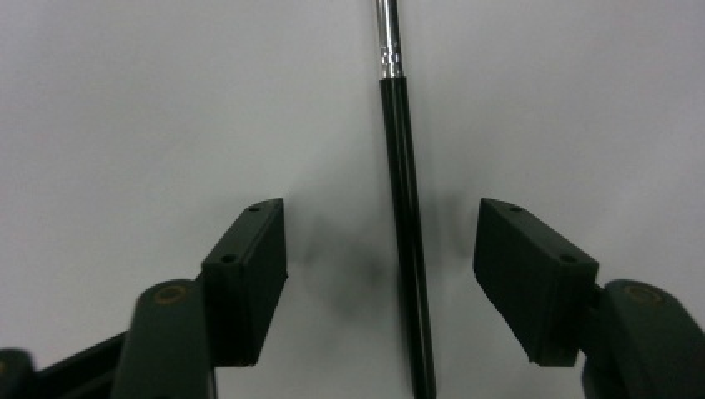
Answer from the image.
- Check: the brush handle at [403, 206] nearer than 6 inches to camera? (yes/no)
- Yes
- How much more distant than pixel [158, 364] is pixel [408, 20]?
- About 2.1 inches
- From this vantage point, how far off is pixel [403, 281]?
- About 4.4 inches
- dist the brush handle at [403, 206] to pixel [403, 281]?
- About 0.9 inches
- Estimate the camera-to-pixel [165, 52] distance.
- About 4.1 inches
